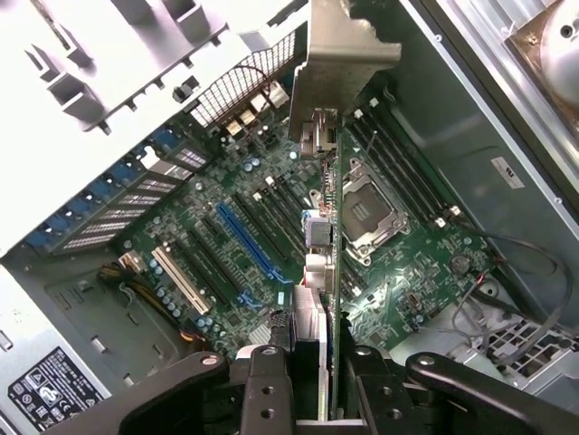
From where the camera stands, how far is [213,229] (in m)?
0.378

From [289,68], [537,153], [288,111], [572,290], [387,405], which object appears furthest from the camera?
[288,111]

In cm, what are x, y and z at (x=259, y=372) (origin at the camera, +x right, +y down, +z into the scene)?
(-0.8, 4.0, 9.5)

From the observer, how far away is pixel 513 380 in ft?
1.087

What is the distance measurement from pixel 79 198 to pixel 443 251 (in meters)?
0.353

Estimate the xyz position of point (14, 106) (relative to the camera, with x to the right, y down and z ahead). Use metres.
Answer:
(-0.310, -0.131, 0.399)

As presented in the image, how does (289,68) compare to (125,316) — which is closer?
(125,316)

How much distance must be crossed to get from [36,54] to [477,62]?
0.418 metres

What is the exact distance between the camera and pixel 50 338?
0.244 meters

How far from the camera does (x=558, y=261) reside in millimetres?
292

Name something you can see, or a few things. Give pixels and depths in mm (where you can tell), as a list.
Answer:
- bracket [339, 64]
- board [225, 271]: 384 mm
- socket [371, 213]: 385 mm
- gpu [332, 271]

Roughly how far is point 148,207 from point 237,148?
0.111 meters

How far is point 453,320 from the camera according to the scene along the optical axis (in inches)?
14.75

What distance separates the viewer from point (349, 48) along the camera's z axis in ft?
0.289

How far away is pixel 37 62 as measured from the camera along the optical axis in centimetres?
37.0

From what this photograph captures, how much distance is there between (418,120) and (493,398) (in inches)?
12.42

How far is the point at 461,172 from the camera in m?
0.343

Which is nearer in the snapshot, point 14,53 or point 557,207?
point 557,207
